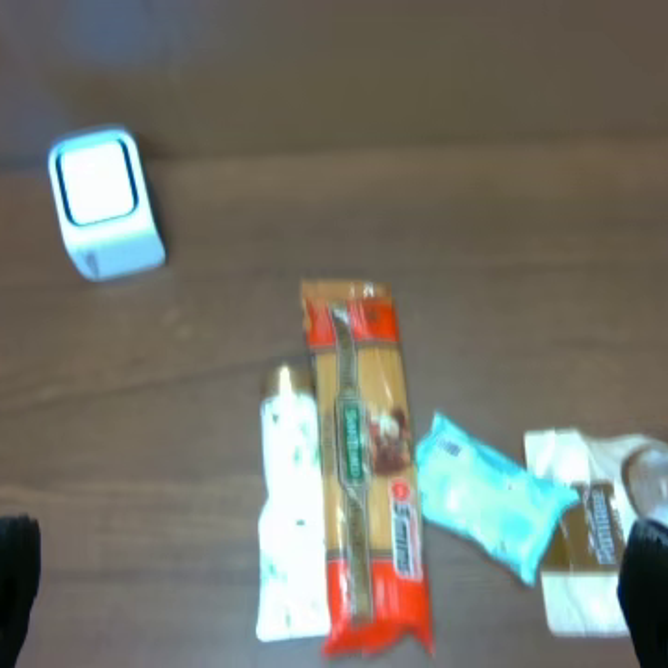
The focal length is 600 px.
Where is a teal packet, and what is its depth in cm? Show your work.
Position in the image: (494, 503)
Endpoints: (416, 460), (550, 536)
Apparent span = sqrt((550 - 416)^2 + (536 - 460)^2) = 154 px
Real span ≈ 11.8 cm
Depth = focal length * real span / apparent span = 600 * 11.8 / 154 = 46.0 cm
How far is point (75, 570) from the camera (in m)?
0.50
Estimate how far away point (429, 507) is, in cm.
49.5
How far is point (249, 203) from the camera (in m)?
0.67
